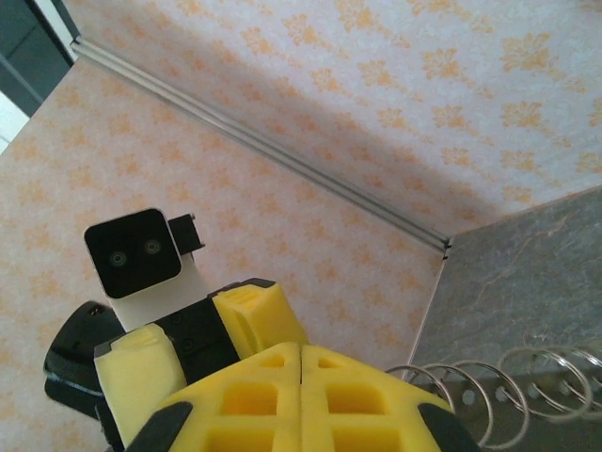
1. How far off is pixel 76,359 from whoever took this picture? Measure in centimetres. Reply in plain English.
The camera's distance to pixel 76,359 comes out to 25.3cm.
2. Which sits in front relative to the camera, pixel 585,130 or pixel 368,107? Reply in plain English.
Between pixel 585,130 and pixel 368,107, the lens is nearest to pixel 585,130.
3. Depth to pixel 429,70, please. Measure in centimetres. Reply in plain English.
The range from the camera to pixel 429,70 is 47.4cm.
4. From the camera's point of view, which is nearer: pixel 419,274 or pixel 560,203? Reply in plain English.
Looking at pixel 419,274 and pixel 560,203, what sits nearer the lens is pixel 560,203.
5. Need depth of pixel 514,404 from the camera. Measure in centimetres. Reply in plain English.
Judging by eye, pixel 514,404 is 45.5cm from the camera.
